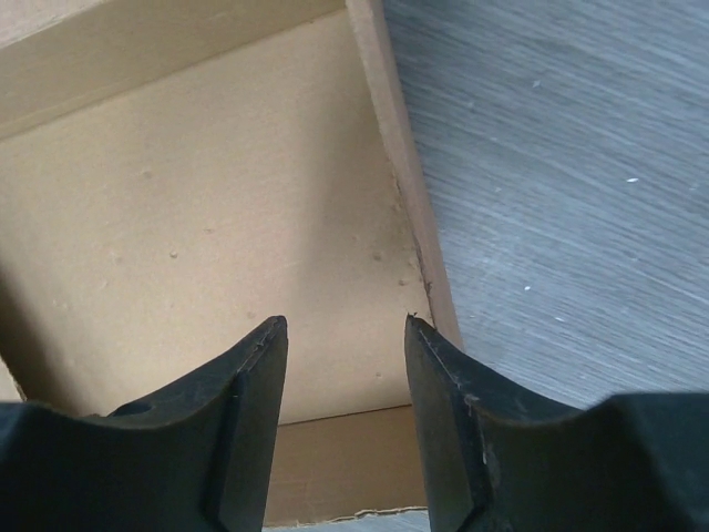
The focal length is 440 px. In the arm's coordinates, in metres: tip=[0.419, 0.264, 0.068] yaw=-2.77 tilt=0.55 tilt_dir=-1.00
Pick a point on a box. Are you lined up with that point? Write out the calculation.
Box: at (211, 171)
Going straight down, the gripper lands at: (356, 275)
Gap right in the picture ≈ -0.062 m
Gap up in the picture ≈ 0.046 m
Picture right, in the arm's axes = (cos(yaw), sin(yaw)) = (cos(-2.77), sin(-2.77)) = (-0.932, -0.363)
Picture up, in the arm's axes = (-sin(yaw), cos(yaw)) = (0.363, -0.932)
Move = gap right · picture right + gap up · picture up = -0.062 · (-0.932, -0.363) + 0.046 · (0.363, -0.932) = (0.074, -0.020) m
Goal = tip + move = (0.419, 0.264) + (0.074, -0.020) = (0.493, 0.244) m
Length of the move = √(0.074² + (-0.020)²) = 0.077 m
Lined up (within 0.02 m)? 0.077 ≥ 0.02, so no
